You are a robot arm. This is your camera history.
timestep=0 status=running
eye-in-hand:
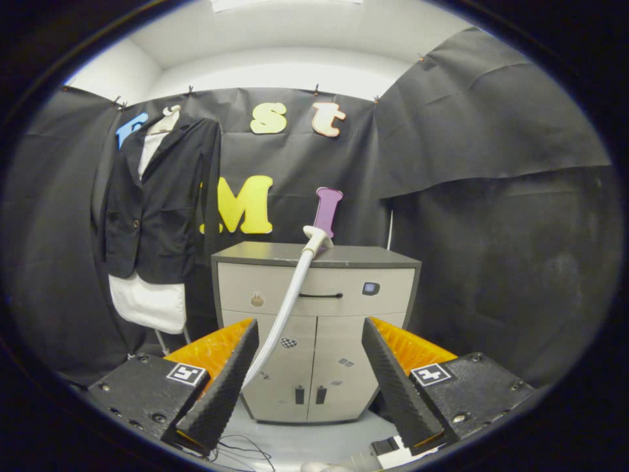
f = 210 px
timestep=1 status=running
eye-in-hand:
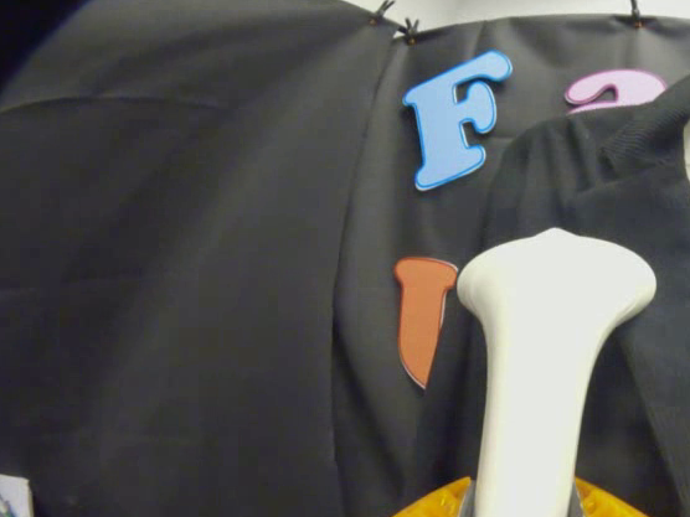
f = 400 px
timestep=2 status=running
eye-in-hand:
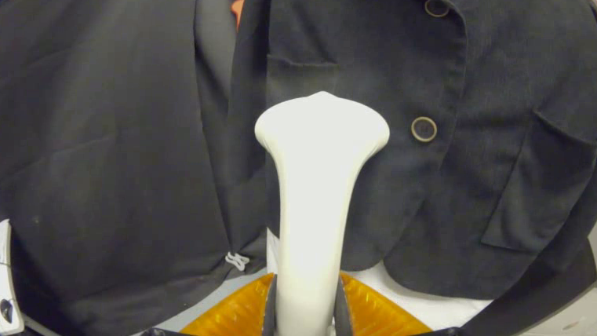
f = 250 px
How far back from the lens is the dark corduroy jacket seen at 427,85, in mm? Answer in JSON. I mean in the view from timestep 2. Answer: {"answer_mm": 172}
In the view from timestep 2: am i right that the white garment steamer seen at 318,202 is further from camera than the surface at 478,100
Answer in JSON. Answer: {"answer": false}
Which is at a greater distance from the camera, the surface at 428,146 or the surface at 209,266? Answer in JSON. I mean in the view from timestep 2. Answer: {"answer": "surface at 209,266"}
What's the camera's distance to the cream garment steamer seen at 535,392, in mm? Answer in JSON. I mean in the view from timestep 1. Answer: {"answer_mm": 109}
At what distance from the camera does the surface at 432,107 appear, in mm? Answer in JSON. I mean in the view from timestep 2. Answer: {"answer_mm": 176}
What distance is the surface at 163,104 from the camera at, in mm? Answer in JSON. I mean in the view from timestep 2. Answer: {"answer_mm": 711}
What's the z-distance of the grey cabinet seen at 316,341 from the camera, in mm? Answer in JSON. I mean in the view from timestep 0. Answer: {"answer_mm": 494}
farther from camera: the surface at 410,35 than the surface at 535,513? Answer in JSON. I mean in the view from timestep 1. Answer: {"answer": true}
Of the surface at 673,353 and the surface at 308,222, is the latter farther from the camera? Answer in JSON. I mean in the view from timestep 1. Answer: {"answer": true}
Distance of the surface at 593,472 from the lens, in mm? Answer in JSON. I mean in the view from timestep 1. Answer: {"answer_mm": 155}
